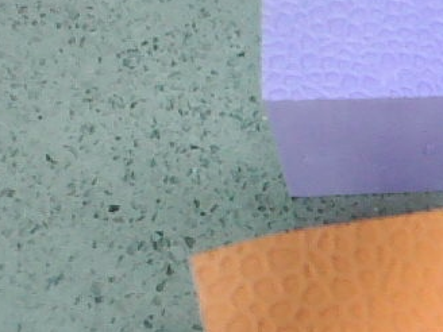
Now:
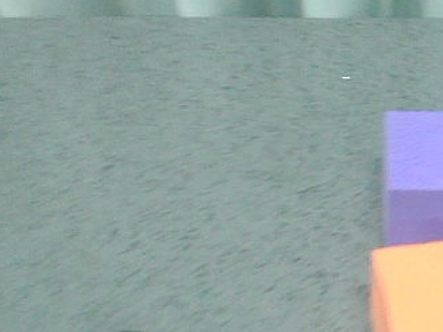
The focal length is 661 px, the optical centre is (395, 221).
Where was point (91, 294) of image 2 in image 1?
out of view
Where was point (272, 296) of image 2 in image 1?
[62, 289]
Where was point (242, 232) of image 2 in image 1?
[6, 146]
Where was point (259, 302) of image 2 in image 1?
[38, 304]
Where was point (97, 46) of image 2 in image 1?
out of view
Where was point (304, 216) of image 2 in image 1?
[132, 107]
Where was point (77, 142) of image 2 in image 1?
out of view
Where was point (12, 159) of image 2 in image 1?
out of view
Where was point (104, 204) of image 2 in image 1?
out of view
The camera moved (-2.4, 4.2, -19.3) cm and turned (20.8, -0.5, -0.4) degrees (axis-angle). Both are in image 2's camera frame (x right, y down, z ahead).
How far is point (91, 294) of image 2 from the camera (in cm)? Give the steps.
Same point in image 1: out of view, so can't triangulate
Depth ≈ 35.5 cm
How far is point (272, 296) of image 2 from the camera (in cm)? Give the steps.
Same point in image 1: (62, 289)
Lens distortion: small
Corrected for the turn = (62, 289) rotated by (-20.8, 0.5, 0.4) degrees = (31, 549)
Shift in y = 549 - 296 = 253 px
Pixels from centre = 549 - 221 = 328 px
Depth = (focal length × move down - pixels from centre × move ahead) / shift = (661 × 4.2 - 328 × (-19.3)) / 253 = (2776.2 - (-6330.4)) / 253 = 9106.6 / 253 = 36.0 cm
